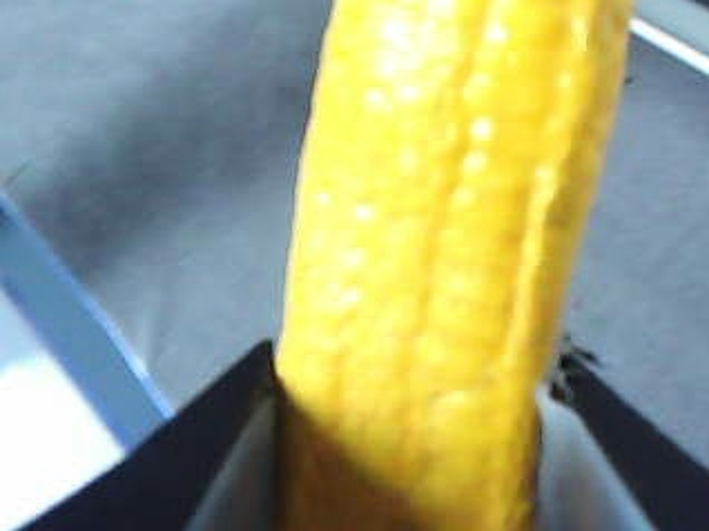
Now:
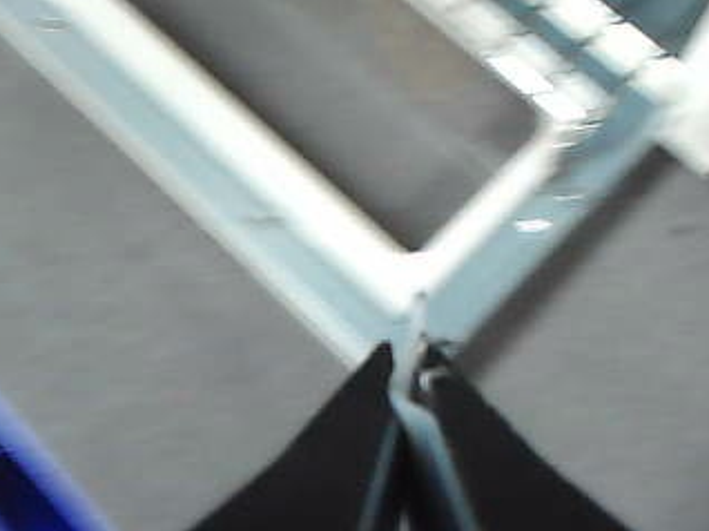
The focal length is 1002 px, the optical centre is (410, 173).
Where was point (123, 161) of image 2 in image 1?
hidden
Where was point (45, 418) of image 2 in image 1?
out of view
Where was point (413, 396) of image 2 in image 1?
on the gripper
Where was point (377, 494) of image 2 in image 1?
on the gripper
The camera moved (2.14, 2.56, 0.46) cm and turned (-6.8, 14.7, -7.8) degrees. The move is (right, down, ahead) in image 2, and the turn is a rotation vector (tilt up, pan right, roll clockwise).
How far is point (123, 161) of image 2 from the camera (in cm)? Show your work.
Same point in image 1: hidden, so can't triangulate
Estimated depth ≈ 42.7 cm
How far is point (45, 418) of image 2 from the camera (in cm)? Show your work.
Same point in image 1: out of view, so can't triangulate
Estimated depth ≈ 38.6 cm
